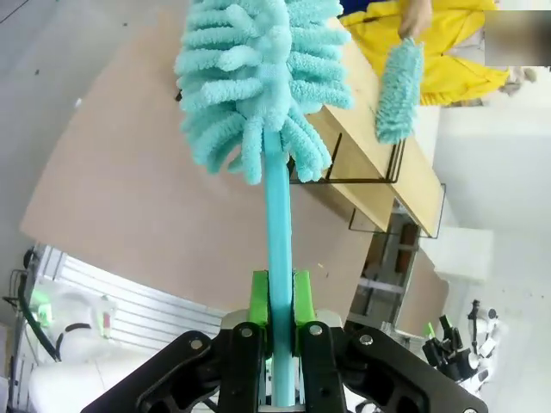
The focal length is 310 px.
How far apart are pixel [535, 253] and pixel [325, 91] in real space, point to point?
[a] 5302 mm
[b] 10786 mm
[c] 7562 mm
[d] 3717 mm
d
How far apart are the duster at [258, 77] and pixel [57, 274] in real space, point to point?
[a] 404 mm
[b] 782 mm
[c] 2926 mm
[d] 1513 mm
b
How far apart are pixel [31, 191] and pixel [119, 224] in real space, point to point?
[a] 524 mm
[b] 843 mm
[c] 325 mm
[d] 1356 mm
b
